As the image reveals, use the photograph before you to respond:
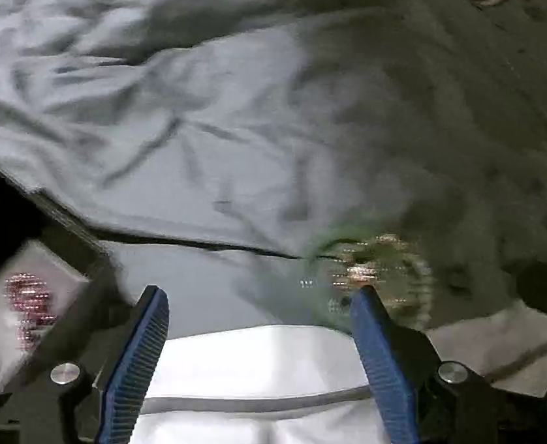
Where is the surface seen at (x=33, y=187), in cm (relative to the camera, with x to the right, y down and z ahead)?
(-17.3, -2.3, 25.4)

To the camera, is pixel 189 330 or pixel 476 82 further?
pixel 476 82

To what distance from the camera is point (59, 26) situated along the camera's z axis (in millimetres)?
321

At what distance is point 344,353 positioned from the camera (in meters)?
0.227

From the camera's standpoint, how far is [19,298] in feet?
0.716

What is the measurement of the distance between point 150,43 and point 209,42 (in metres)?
0.056

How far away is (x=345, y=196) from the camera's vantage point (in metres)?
0.286

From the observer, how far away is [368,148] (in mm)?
320

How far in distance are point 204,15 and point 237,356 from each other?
0.964ft

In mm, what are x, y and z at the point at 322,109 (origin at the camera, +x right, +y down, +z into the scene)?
(42, -95, 331)

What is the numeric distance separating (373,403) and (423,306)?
8.0 centimetres

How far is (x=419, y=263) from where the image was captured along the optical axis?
0.905 ft

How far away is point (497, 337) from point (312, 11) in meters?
0.369

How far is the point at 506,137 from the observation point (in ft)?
1.156

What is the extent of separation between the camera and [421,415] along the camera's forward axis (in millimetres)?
72

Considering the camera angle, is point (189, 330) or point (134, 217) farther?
point (134, 217)

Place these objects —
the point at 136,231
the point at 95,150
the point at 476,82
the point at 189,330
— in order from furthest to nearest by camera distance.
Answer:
the point at 476,82, the point at 95,150, the point at 136,231, the point at 189,330
